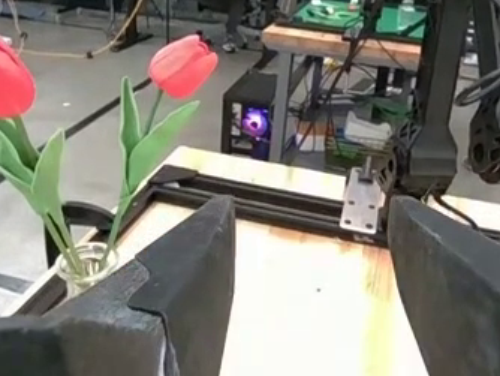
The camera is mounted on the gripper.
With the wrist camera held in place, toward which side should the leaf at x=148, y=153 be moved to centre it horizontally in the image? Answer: Right
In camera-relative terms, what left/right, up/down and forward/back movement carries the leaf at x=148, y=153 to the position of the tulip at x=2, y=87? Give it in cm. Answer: Left: 5.7 centimetres, up: 3.9 centimetres and back: 9.5 centimetres
